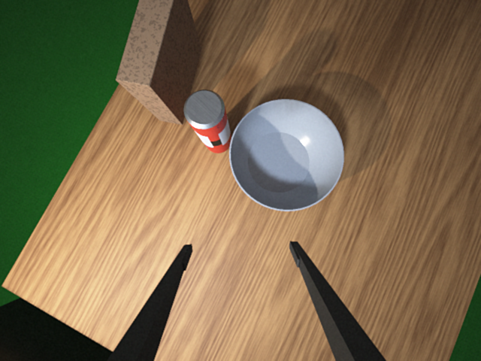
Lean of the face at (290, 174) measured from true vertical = 90 degrees
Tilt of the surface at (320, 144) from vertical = 32 degrees
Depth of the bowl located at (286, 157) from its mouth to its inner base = 0.07 meters
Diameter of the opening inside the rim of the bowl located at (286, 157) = 0.17 meters
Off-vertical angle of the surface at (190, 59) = 0 degrees
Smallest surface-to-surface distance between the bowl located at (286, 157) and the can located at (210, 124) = 0.01 meters
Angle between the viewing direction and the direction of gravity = 6 degrees
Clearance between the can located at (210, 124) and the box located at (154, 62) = 0.05 meters
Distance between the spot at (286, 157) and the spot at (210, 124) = 0.18 meters
